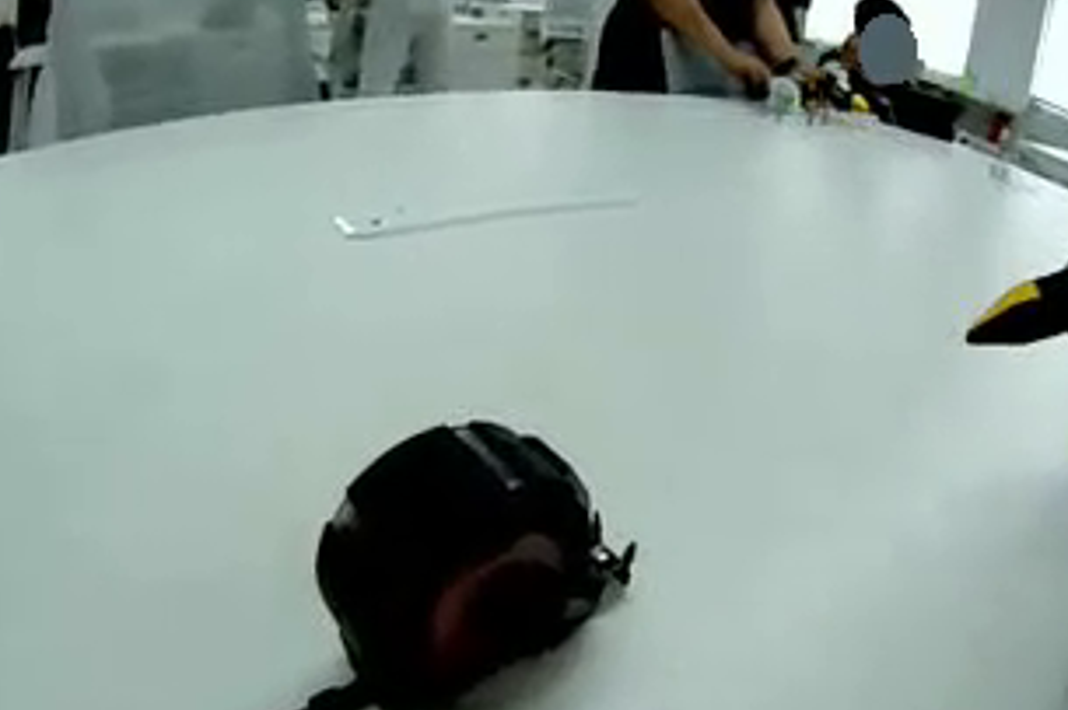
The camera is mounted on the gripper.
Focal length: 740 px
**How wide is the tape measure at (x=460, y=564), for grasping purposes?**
about 0.082 metres

